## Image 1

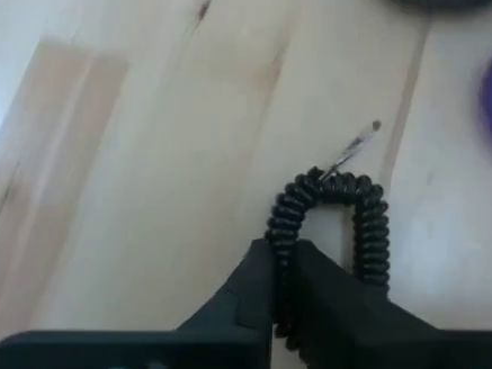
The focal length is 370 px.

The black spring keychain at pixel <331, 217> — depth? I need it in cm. I'd estimate 10.9cm.
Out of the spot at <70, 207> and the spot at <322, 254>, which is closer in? The spot at <322, 254> sits closer.
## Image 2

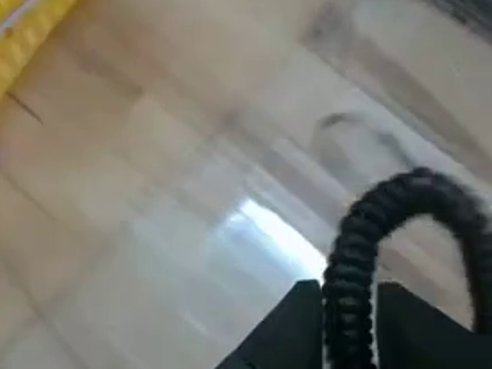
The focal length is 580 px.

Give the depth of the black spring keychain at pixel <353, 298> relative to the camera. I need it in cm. I'd say 9.6cm.
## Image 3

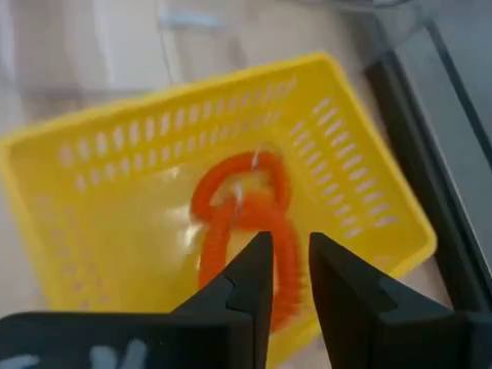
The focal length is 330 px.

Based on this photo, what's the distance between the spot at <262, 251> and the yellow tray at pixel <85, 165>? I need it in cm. About 9.6cm, straight-line.
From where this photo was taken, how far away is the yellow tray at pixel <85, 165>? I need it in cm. Close to 14.5cm.
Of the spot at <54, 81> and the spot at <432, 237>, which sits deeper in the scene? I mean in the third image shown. Probably the spot at <54, 81>.
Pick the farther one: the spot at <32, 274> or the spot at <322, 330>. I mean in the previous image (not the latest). It would be the spot at <32, 274>.
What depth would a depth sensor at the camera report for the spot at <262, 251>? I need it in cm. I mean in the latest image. Somewhere near 8.9cm.
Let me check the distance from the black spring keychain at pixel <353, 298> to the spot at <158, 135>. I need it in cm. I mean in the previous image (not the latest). They're about 11.6cm apart.
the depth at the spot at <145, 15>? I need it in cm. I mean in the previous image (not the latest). I'd estimate 21.1cm.
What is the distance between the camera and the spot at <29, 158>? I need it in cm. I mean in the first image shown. 12.2cm or so.
